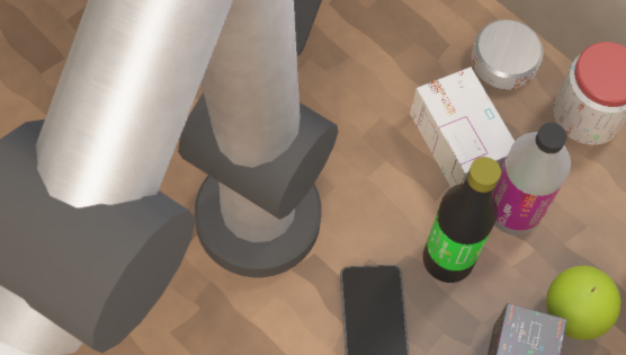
<question>Figure out whether the phone at (375, 329) or point (166, 211) is nearer the camera.</question>
<answer>Point (166, 211)</answer>
<question>What is the depth value of point (428, 338)?</question>
<answer>4.1 feet</answer>
<question>I'd like the distance from the camera to point (425, 176).</question>
<answer>4.4 feet</answer>
